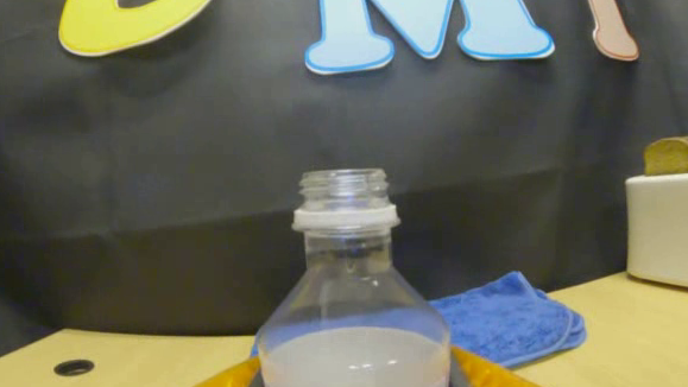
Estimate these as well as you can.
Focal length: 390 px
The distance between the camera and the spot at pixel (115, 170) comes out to 0.472 m.
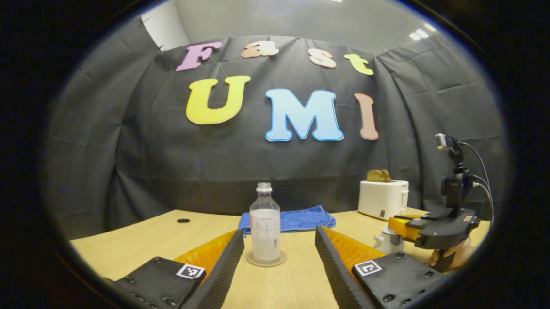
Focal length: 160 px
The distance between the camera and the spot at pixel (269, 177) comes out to 0.690 m.
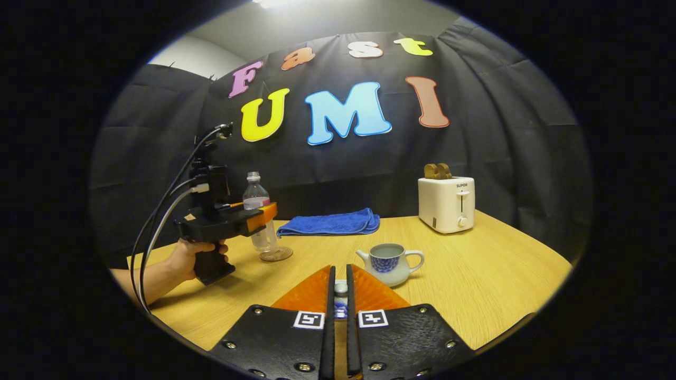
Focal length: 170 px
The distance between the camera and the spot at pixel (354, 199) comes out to 0.658 m.
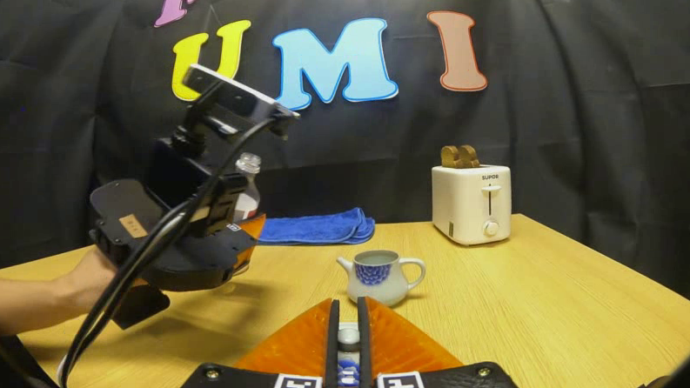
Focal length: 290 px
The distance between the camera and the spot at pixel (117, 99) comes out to 0.700 m.
